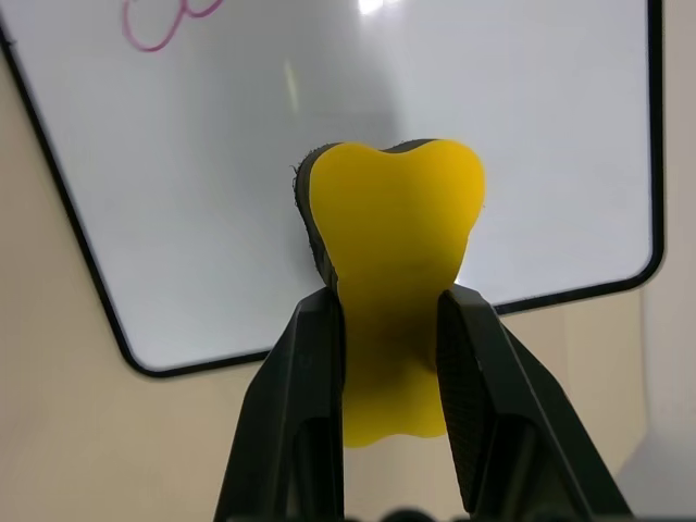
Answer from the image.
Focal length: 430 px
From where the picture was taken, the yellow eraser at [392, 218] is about 8.4 centimetres away.
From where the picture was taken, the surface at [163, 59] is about 13.8 centimetres away.
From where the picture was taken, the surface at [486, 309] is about 8.2 centimetres away.
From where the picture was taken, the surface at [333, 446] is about 6.4 centimetres away.
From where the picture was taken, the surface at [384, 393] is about 9.4 centimetres away.
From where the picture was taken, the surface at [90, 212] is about 15.2 centimetres away.
